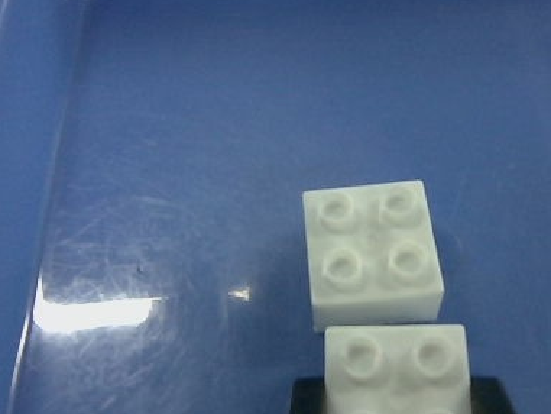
1. Distance between the spot at pixel [255, 106] and the spot at pixel [503, 404] please
Report lengths in cm. Round it. Number only.
12
2. Is the spot at pixel [498, 107] more in the foreground than the spot at pixel [503, 404]? True or false?
False
3. Estimate the distance between the camera and the spot at pixel [349, 410]. Report lengths in cm. Round it. Number only.
14
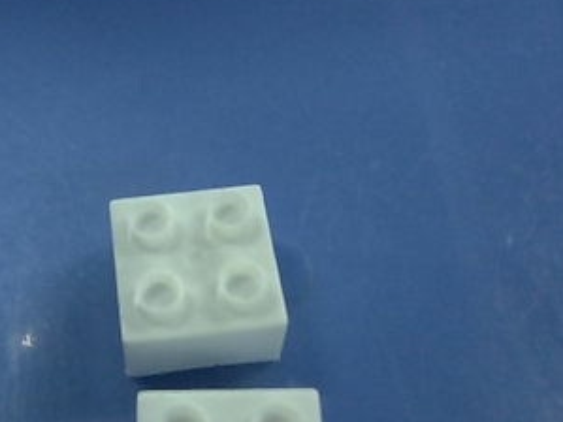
4. Distance between the spot at pixel [149, 134] and the spot at pixel [511, 46] please
Report lengths in cm. Round it. Number only.
10
5. Is the spot at pixel [511, 46] more in the foreground than the spot at pixel [341, 234]? True or false?
False
6. Estimate the distance between the camera and the spot at pixel [149, 134]. Report lengths in cm. Round it. Number only.
21
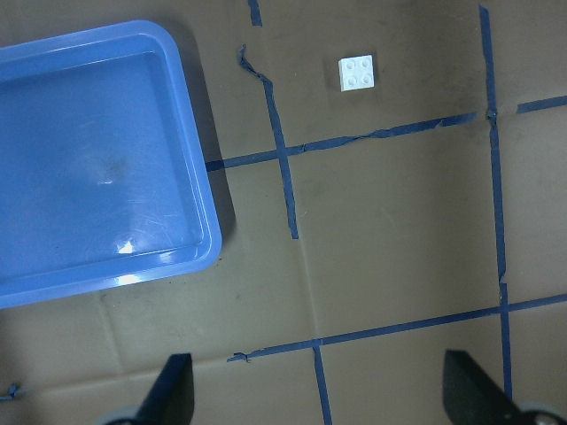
7. Distance between the spot at pixel [446, 367] and the spot at pixel [395, 315] please
Report lengths in cm. Round it. Number only.
38
8. Is the spot at pixel [446, 367] more in the foreground than the spot at pixel [213, 52]? True or false?
True
9. Estimate the distance between the camera and the spot at pixel [395, 315]. Report lengths in cm. Round it. Number only.
51
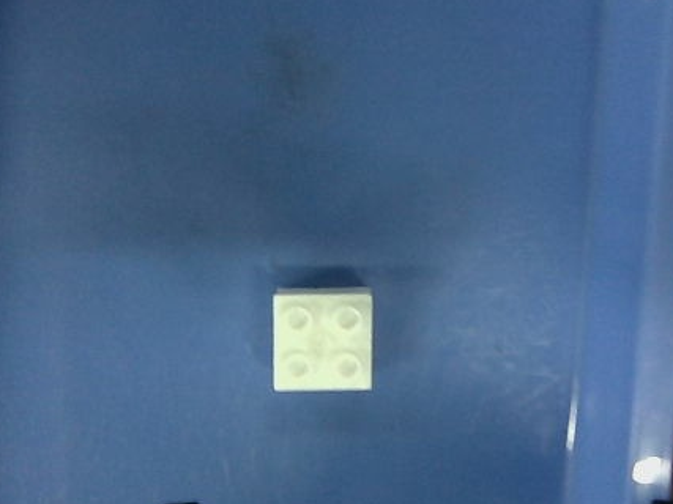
10. Distance between the spot at pixel [371, 155] and the spot at pixel [486, 155] please
Report lengths in cm. Round it. Number only.
4
11. Estimate the distance between the camera and the spot at pixel [380, 460]. Report lengths in cm. Round it. Number only.
27
